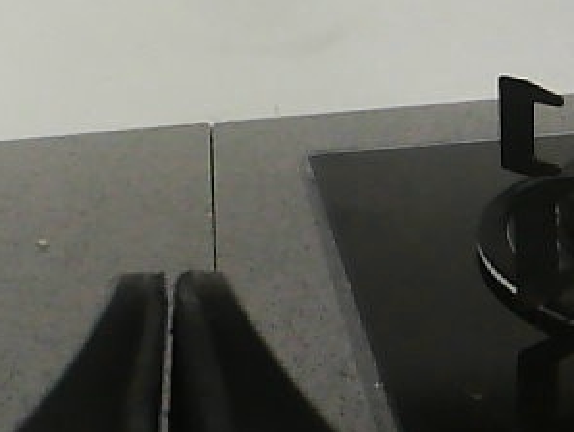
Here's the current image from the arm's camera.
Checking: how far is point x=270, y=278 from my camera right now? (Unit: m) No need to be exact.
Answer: Roughly 0.44 m from the viewpoint.
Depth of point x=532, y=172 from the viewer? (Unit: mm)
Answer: Maybe 511 mm.
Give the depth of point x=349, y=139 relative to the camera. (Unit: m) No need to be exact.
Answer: Point x=349, y=139 sits about 0.61 m away.
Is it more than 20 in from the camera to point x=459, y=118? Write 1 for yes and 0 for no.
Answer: 1
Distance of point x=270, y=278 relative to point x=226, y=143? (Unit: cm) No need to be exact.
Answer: About 19 cm apart.
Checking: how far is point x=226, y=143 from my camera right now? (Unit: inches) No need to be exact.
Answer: Around 24 in.
